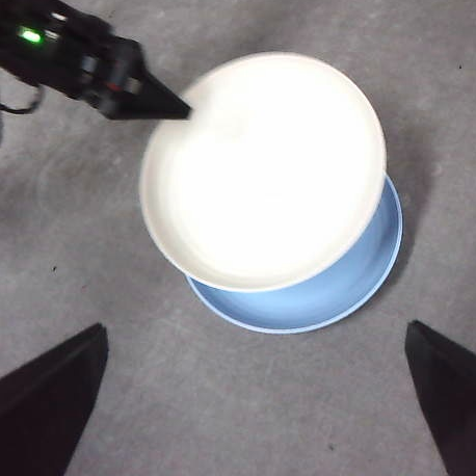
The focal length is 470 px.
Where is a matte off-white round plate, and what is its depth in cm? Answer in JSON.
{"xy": [261, 187], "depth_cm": 38.1}
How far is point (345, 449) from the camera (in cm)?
34.9
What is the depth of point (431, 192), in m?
0.428
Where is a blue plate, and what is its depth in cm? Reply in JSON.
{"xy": [305, 307], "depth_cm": 39.8}
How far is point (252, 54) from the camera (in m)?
0.556
